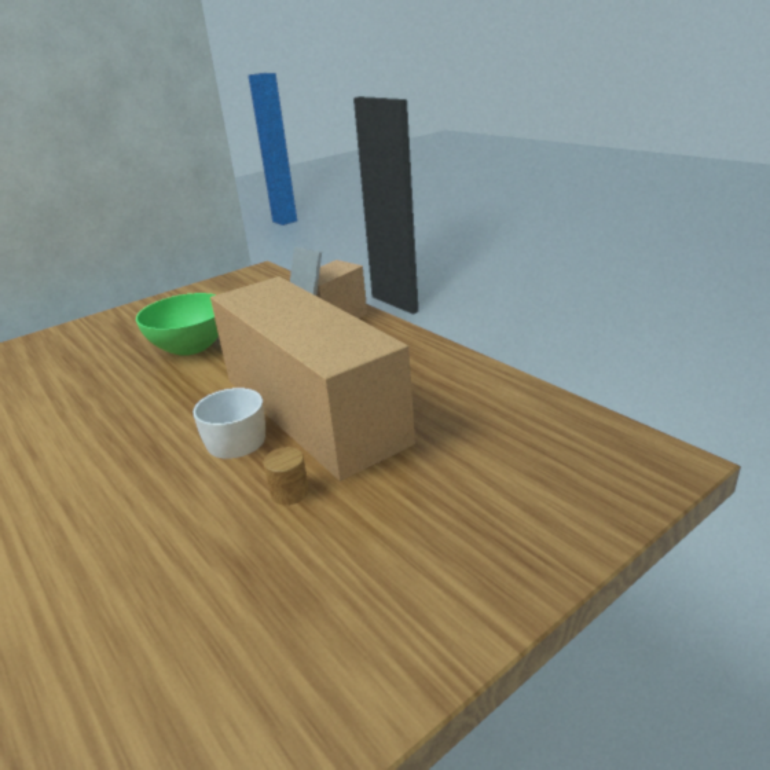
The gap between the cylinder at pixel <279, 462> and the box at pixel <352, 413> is 0.9 inches.
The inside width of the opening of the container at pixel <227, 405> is 2.2 inches.
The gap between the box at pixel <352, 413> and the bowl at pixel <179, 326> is 2.4 inches.
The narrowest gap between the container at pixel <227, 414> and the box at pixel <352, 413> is 0.4 inches.
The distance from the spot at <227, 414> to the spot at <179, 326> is 9.2 inches.
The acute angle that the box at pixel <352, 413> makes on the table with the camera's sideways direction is 54 deg.
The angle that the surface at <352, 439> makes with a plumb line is 0 deg.
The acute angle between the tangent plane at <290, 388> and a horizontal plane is 90 deg.
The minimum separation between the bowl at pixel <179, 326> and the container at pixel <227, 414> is 5.7 inches.
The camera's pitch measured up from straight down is 60 deg.
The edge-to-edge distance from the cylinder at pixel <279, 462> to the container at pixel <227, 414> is 2.1 inches.
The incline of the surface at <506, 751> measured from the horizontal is 0 deg.
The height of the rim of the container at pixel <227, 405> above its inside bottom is 1.3 inches.
